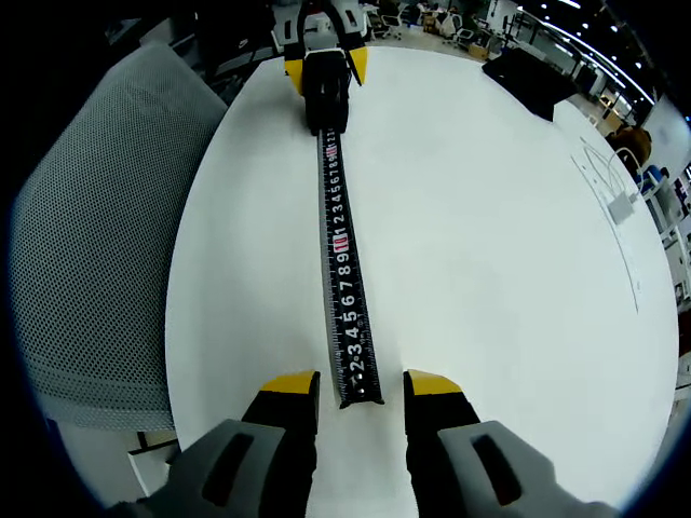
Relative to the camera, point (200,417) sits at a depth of 0.117 m.
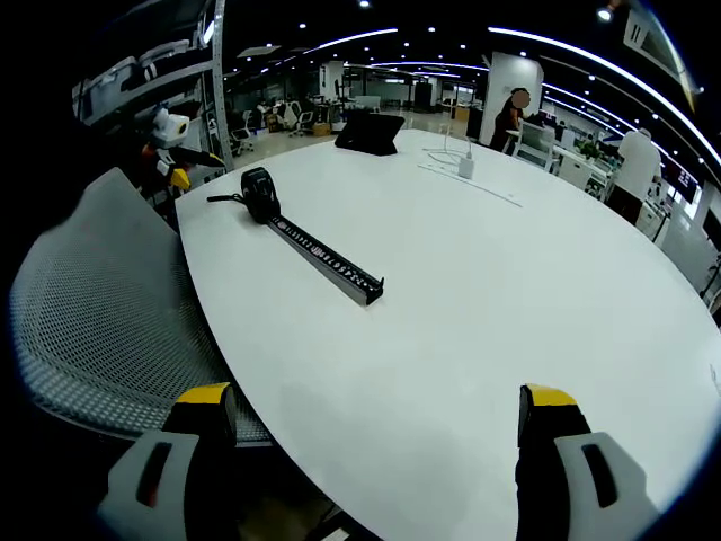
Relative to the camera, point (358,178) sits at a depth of 0.510 m.
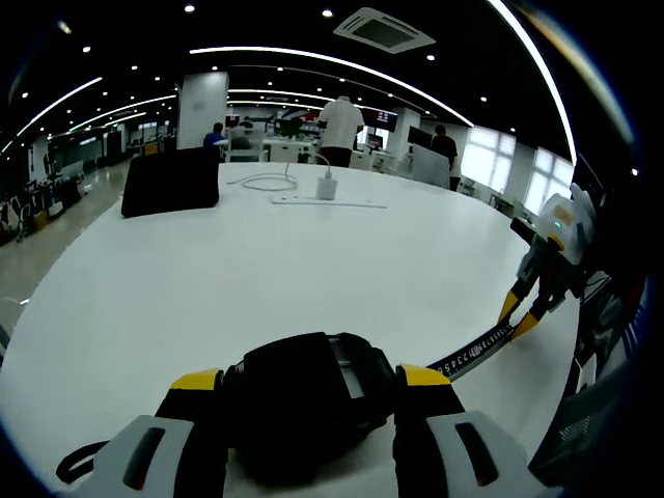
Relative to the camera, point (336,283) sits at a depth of 0.254 m.
